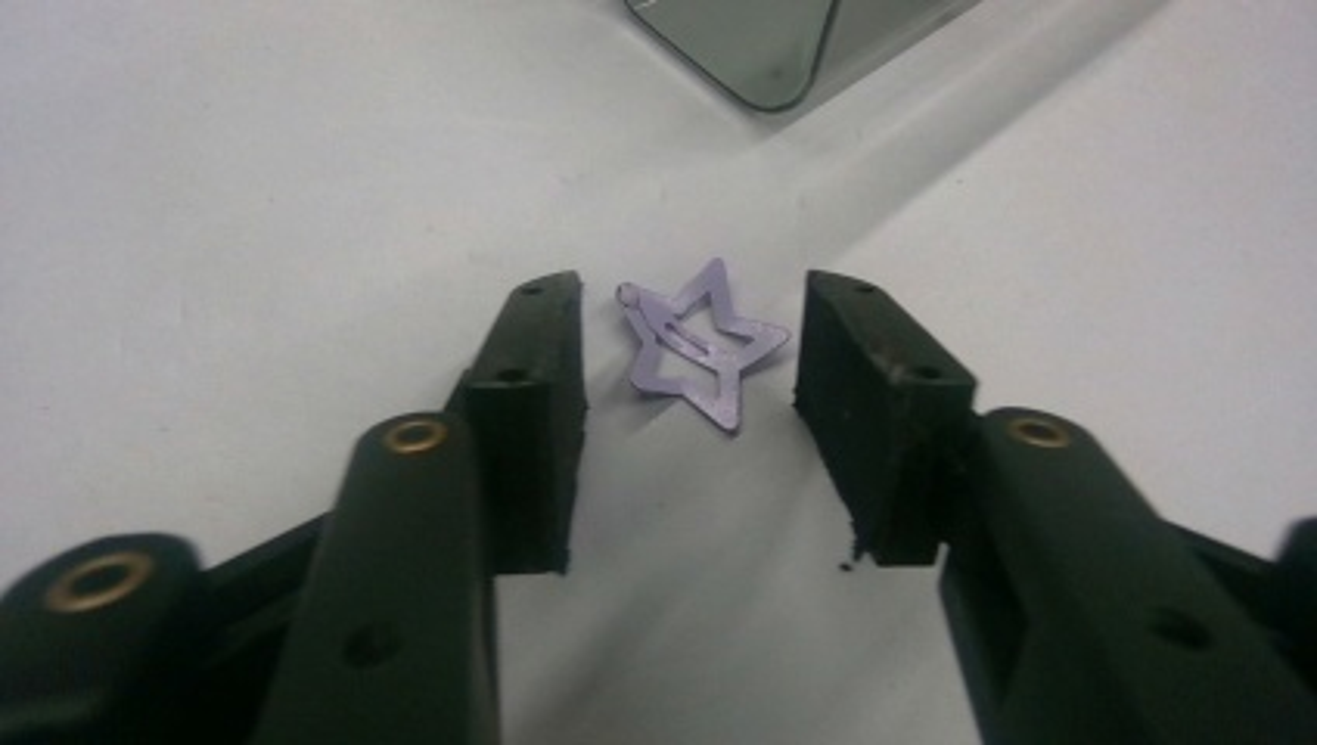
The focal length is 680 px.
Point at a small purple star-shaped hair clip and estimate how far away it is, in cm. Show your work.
Pixel: (656, 311)
Edge pixels: (618, 289), (750, 365)
Apparent span = sqrt((750 - 618)^2 + (365 - 289)^2) = 152 px
Physical span ≈ 2.7 cm
Distance from the camera = focal length * physical span / apparent span = 680 * 2.7 / 152 = 12.1 cm
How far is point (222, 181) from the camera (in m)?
0.126
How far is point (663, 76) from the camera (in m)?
0.147
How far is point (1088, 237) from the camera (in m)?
0.135
